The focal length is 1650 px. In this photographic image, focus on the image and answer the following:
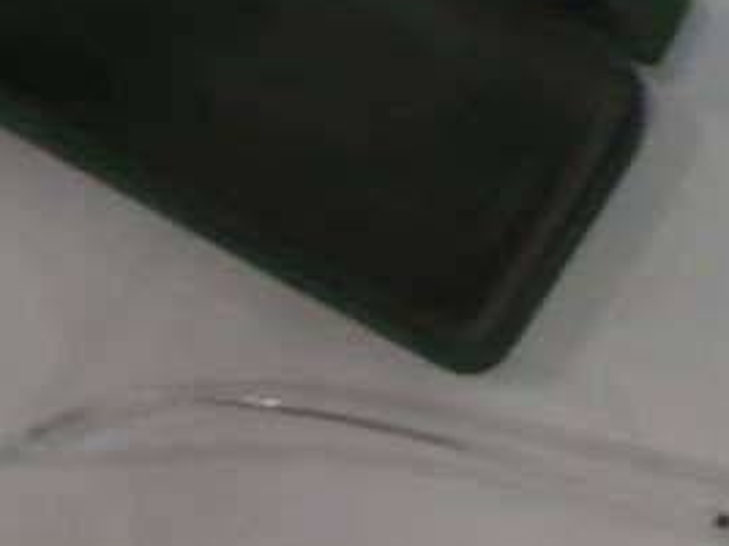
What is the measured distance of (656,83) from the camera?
338mm

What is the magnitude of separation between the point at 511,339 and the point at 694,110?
0.062 metres

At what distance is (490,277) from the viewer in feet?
1.055

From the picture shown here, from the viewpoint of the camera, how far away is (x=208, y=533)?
31.9 centimetres

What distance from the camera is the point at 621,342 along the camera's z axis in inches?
12.56

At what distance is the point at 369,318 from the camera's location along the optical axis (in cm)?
32.5

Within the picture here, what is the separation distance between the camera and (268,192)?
1.104 ft

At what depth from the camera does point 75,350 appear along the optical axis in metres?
0.339

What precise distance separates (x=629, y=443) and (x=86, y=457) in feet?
0.351

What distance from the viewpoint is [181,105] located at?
0.348 metres

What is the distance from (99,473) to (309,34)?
0.334 feet

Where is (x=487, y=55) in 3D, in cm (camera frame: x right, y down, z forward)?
(2.5, -4.4, 33.8)

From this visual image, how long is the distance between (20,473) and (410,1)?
0.412 feet

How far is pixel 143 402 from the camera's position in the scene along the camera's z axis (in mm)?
332

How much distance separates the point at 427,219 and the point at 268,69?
0.050 meters

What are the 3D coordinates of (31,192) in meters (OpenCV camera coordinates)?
(-0.072, -0.017, 0.355)

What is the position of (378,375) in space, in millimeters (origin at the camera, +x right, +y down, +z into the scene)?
(3, 20, 325)

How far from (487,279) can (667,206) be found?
0.039 meters
